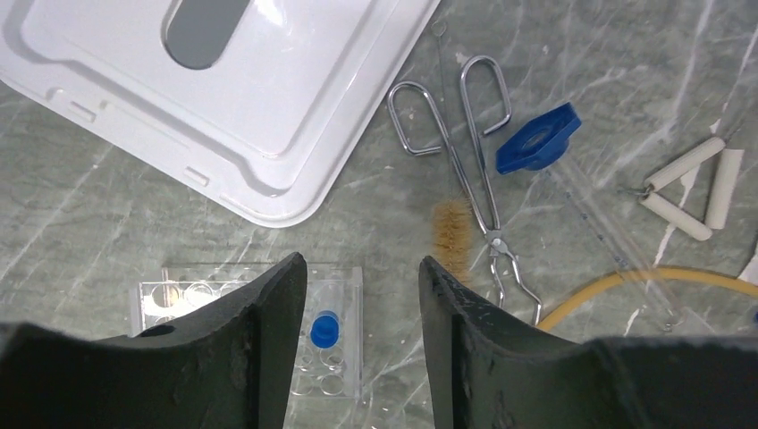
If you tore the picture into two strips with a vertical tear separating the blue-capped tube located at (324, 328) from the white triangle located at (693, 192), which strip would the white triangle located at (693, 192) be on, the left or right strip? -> right
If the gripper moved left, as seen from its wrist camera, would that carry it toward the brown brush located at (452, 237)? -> no
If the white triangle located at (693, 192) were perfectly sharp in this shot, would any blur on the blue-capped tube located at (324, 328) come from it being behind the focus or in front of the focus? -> in front of the focus
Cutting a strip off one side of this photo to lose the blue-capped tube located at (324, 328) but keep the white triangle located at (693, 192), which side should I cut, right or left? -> left
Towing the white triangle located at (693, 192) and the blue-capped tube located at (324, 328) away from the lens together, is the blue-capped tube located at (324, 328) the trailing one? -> yes
